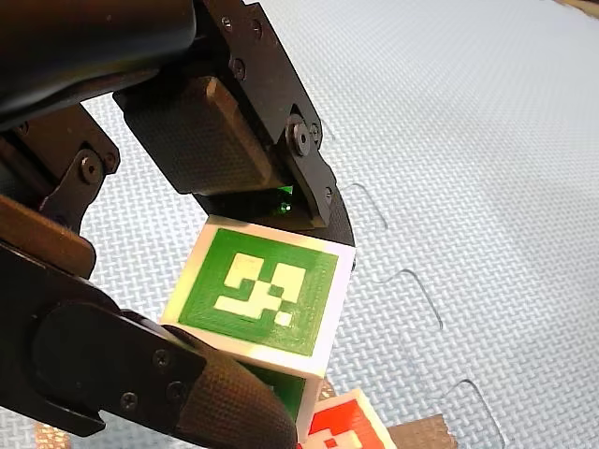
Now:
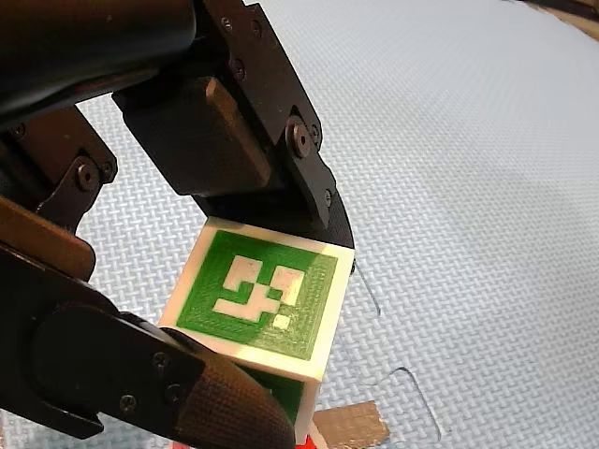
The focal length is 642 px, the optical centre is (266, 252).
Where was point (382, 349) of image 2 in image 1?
[446, 362]
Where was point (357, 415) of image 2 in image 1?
[426, 429]
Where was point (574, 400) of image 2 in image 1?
out of view
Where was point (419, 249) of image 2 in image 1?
[475, 259]
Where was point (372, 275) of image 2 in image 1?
[432, 288]
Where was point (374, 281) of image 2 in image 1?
[435, 294]
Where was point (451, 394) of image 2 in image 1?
[513, 403]
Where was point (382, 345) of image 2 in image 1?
[446, 358]
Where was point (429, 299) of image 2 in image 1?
[487, 310]
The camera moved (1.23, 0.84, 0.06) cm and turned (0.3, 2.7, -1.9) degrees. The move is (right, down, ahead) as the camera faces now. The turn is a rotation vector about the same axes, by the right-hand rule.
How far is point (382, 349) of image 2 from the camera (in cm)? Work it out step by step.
Match in image 1: (446, 362)
Lens distortion: too large to triangulate
Depth by eye ≈ 22.2 cm
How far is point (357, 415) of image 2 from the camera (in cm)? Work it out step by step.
Match in image 1: (426, 429)
Lens distortion: too large to triangulate
Depth by eye ≈ 19.9 cm
